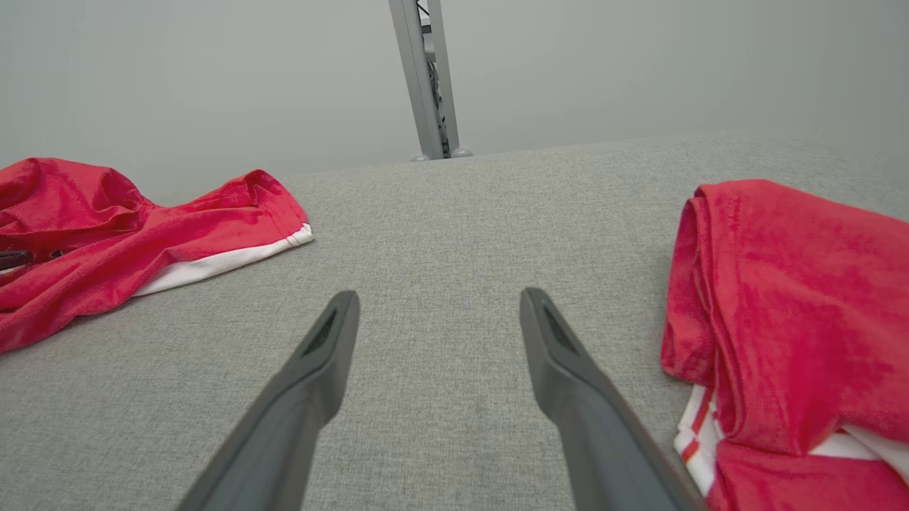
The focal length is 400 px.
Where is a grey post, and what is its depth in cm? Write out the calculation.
Pixel: (422, 48)
Opposite edges: (400, 54), (445, 45)
Size in pixels = √((445 − 400)² + (54 − 45)²) = 46 px
Real size ≈ 6.7 cm
Depth = focal length × real size ÷ size in pixels = 400 × 6.7 ÷ 46 = 58.3 cm
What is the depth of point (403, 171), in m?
0.39
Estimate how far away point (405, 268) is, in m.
0.25
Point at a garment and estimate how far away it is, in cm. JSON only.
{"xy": [94, 226], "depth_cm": 29.9}
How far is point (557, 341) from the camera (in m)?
0.09
